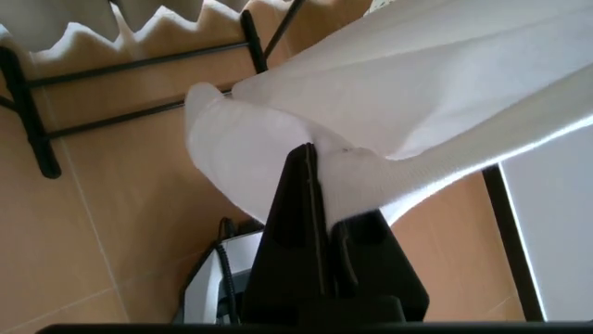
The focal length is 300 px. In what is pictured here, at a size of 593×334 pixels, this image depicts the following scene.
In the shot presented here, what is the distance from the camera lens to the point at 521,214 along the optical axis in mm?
1397

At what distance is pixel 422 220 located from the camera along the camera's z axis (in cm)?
136.3

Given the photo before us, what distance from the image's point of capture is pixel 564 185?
121.2 cm

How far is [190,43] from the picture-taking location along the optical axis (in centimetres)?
108.5

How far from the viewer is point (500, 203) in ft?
4.812

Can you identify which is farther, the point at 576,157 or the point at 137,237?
the point at 576,157

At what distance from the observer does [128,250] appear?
3.172 ft

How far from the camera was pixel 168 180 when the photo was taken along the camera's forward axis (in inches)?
40.36

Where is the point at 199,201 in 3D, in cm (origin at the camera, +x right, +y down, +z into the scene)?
(-32.8, 11.8, 105.2)

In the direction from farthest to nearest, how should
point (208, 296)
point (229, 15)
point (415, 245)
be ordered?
point (415, 245), point (229, 15), point (208, 296)

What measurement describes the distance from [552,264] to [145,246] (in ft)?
5.467

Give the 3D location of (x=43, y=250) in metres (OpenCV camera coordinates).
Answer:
(-0.750, 0.249, 0.898)

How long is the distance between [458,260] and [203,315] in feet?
3.858

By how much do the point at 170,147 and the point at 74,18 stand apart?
459mm

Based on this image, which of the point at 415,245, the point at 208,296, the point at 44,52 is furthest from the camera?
the point at 415,245

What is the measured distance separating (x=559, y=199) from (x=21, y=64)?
1.997 meters

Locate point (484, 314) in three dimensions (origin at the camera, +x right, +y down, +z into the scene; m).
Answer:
(0.896, 0.691, 1.418)

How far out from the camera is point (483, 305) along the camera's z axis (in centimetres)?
141.9

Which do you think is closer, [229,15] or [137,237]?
[137,237]

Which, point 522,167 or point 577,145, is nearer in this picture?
point 577,145

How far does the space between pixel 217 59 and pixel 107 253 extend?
2.462 ft

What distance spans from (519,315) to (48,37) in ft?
7.335

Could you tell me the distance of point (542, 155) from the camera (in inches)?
49.38
